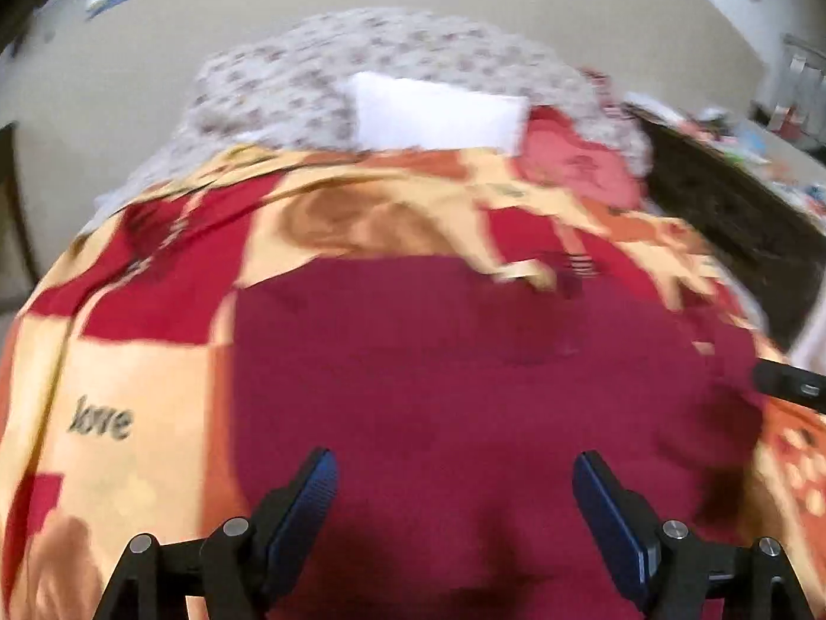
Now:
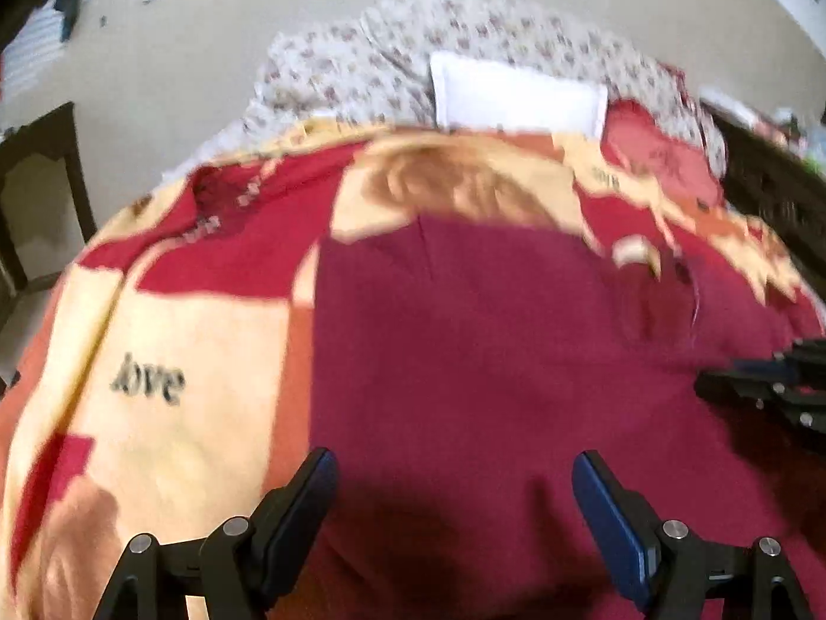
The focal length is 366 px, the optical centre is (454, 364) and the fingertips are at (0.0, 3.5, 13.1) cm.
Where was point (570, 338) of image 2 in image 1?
[460, 359]
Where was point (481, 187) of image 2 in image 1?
[382, 216]
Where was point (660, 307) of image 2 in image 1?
[542, 323]
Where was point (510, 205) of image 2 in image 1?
[409, 232]
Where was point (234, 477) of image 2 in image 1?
[177, 502]
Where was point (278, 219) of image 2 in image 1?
[199, 261]
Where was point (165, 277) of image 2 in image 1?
[104, 323]
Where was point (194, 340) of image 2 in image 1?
[134, 383]
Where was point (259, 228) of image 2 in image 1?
[182, 270]
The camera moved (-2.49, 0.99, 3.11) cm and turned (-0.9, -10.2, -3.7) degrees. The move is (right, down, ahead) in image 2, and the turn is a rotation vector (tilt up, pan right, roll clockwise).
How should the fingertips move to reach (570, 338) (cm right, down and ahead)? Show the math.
Same point in image 1: (460, 359)
Lens distortion: too large to triangulate
Estimated depth: about 17.8 cm
Right of the camera: about 5.9 cm
Down from the camera: about -1.3 cm
From the fingertips = (right, down, depth) - fingertips = (5.9, -1.3, 17.8) - (0.0, 3.5, 13.1) = (5.9, -4.8, 4.7) cm
Between the fingers? no
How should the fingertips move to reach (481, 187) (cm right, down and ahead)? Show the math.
Same point in image 1: (382, 216)
Lens distortion: too large to triangulate
Estimated depth: about 29.8 cm
Right of the camera: about 2.4 cm
Down from the camera: about -15.8 cm
From the fingertips = (right, down, depth) - fingertips = (2.4, -15.8, 29.8) - (0.0, 3.5, 13.1) = (2.4, -19.3, 16.7) cm
Between the fingers? no
